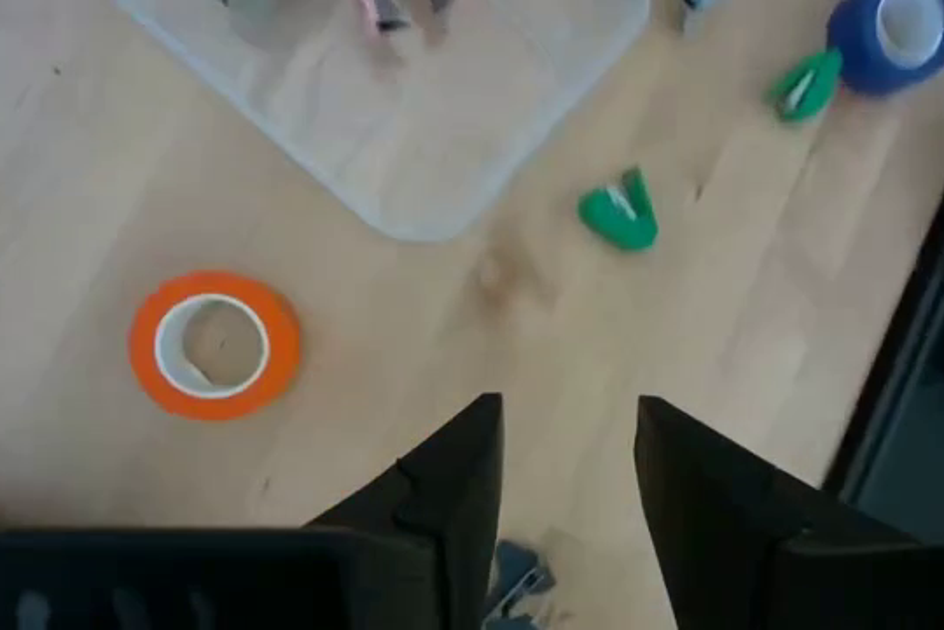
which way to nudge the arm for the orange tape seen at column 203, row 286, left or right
left
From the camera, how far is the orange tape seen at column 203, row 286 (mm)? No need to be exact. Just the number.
230
